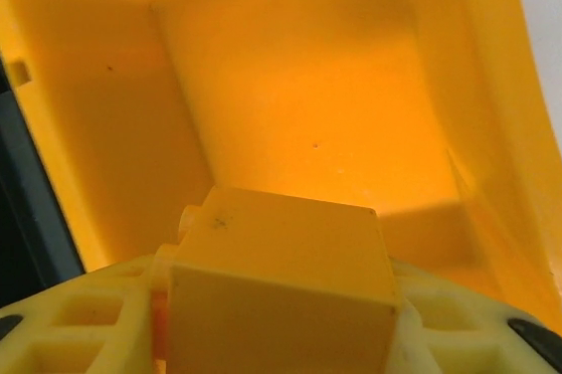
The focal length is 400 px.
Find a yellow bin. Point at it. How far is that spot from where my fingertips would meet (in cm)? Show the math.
Where the fingertips would meet: pixel (263, 274), depth: about 9.4 cm
Yellow bin: pixel (312, 44), depth: about 15.5 cm
Ahead = object depth - fingertip depth = 15.5 - 9.4 = 6.1 cm
Right of the fingertips: about 2.0 cm
Down from the fingertips: about -6.8 cm
Total distance = sqrt(ahead^2 + right^2 + down^2) = sqrt(6.1^2 + 2.0^2 + (-6.8)^2) = 9.4 cm
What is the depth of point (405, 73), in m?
0.15
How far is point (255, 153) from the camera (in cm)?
17.0
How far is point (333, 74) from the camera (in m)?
0.15
